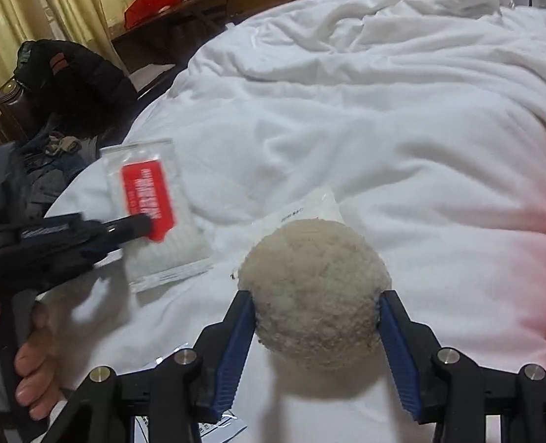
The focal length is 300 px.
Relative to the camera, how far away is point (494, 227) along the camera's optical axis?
0.17 m

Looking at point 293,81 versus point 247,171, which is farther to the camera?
point 293,81

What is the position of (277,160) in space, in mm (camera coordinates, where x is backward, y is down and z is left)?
(-280, -58, -4)

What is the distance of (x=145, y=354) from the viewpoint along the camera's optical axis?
19.3 centimetres

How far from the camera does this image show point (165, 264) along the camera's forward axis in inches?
9.28

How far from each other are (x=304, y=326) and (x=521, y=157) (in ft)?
0.71

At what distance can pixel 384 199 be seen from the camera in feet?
0.68

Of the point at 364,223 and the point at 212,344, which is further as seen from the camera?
the point at 364,223

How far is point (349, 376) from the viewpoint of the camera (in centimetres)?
13.7

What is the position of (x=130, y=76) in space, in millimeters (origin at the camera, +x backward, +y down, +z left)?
(-1437, -804, 837)

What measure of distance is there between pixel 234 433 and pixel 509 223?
0.22 metres

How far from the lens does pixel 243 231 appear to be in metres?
0.26

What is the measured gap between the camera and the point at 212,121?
0.31 meters

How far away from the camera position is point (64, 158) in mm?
1033

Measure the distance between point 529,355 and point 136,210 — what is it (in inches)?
11.63

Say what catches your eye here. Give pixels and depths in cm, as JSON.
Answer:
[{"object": "big rumpled white duvet", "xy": [393, 110], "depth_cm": 24.7}, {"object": "fuzzy beige ball", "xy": [313, 287], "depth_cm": 10.2}]

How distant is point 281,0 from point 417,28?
1.78 metres

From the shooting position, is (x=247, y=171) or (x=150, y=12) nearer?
(x=247, y=171)
